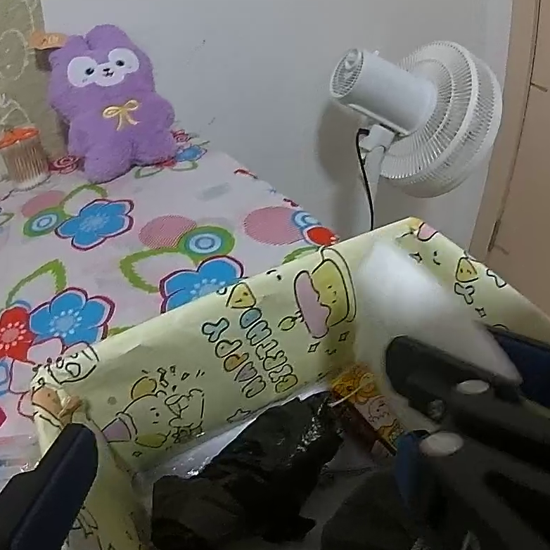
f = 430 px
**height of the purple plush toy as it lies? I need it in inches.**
~6.1 inches

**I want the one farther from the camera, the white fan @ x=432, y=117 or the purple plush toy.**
the white fan

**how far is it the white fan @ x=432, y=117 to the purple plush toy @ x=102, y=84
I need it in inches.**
~19.2 inches

